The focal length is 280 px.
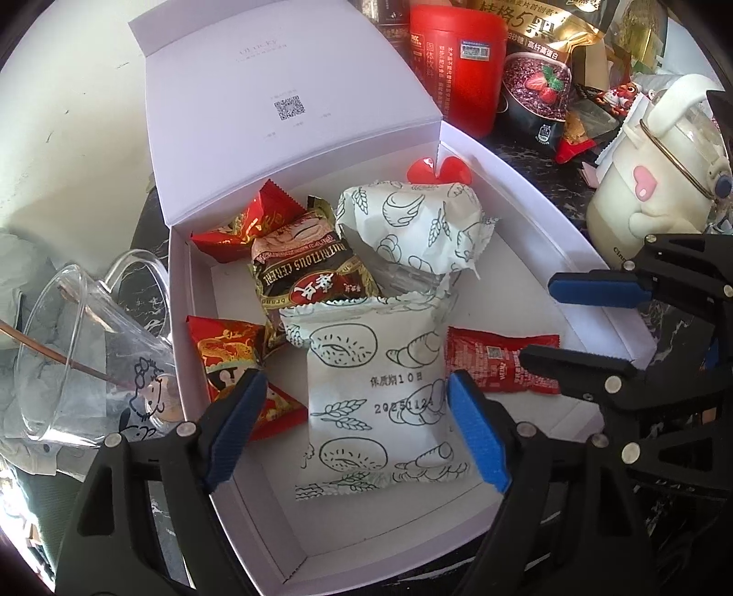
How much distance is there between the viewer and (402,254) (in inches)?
6.05

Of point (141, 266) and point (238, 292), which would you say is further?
point (141, 266)

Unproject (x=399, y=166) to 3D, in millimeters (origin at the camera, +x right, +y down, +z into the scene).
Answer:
(34, -103, 211)

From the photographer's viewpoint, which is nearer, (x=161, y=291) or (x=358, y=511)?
(x=358, y=511)

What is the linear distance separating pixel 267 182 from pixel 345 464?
155 millimetres

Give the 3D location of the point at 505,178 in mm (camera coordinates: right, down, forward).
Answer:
(100, -78, 161)

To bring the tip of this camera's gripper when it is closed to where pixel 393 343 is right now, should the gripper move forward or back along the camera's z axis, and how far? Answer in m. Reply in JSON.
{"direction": "back", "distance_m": 0.019}

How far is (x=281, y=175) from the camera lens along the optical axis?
17.4 centimetres

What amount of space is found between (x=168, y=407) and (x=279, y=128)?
19.0 cm

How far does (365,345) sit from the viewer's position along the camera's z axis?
111 millimetres

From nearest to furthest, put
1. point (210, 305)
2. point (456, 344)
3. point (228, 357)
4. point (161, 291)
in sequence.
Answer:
point (228, 357) → point (456, 344) → point (210, 305) → point (161, 291)

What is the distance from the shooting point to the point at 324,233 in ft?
0.537

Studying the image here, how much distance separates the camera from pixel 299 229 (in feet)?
0.569

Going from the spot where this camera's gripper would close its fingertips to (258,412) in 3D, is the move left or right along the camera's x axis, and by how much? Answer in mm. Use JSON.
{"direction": "left", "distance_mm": 39}

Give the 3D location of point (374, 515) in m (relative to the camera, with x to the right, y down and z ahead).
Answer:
(0.009, 0.119, 0.117)

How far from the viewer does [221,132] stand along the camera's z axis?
6.35 inches

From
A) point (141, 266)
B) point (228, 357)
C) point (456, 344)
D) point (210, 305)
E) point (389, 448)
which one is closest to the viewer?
point (389, 448)

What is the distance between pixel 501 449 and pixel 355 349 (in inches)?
2.64

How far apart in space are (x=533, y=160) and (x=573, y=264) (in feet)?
0.605

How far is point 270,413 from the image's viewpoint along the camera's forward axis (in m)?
0.126

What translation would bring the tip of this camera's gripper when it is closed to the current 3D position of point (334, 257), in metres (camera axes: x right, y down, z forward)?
(-0.012, -0.054, 0.020)

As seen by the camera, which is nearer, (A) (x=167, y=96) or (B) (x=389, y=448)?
(B) (x=389, y=448)

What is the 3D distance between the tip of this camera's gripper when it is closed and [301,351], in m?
0.049

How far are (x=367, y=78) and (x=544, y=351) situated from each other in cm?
22.2

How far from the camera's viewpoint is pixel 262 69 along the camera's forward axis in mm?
165

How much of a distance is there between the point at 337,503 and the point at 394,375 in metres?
0.086

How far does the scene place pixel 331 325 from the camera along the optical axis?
118 millimetres
